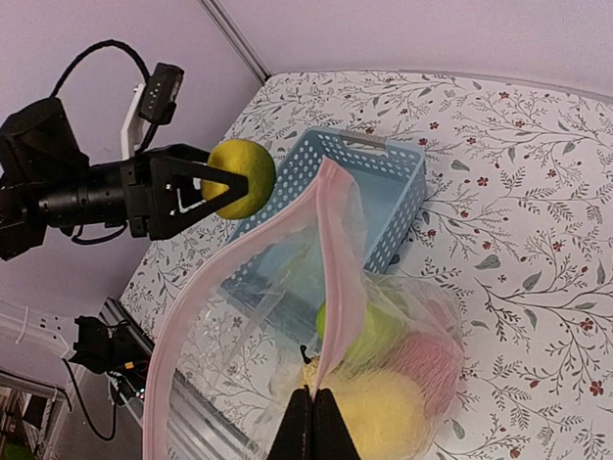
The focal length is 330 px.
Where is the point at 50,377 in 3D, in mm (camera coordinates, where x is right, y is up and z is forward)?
(-630, -362, 597)

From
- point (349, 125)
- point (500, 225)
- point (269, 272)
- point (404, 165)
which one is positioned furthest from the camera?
point (349, 125)

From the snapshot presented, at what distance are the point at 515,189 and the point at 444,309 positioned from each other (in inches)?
7.90

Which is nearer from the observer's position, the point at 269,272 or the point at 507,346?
the point at 507,346

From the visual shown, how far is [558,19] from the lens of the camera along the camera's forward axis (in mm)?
342

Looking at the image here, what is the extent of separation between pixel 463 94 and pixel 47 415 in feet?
4.035

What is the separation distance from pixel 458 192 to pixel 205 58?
0.687 metres

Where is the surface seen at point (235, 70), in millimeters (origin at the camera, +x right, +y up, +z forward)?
(-195, 436, 832)

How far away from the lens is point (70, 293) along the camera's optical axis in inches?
24.93

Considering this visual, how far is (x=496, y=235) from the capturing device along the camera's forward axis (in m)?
0.385

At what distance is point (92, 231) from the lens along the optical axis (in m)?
0.651

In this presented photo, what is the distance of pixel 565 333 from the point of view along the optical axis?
0.289 meters

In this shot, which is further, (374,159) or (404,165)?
(374,159)

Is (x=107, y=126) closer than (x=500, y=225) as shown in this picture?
No

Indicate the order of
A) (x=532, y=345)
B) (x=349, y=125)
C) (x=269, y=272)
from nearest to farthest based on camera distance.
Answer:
(x=532, y=345) → (x=269, y=272) → (x=349, y=125)

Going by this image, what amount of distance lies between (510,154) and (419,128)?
0.533 feet

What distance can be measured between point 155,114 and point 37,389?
0.776 meters

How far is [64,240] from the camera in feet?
1.975

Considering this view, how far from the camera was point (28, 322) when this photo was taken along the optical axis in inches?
14.86

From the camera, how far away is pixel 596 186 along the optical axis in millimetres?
337

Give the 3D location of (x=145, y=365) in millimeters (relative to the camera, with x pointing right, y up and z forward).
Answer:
(-302, -254, 542)

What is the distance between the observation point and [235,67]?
83.0 cm

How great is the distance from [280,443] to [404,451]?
0.562 feet
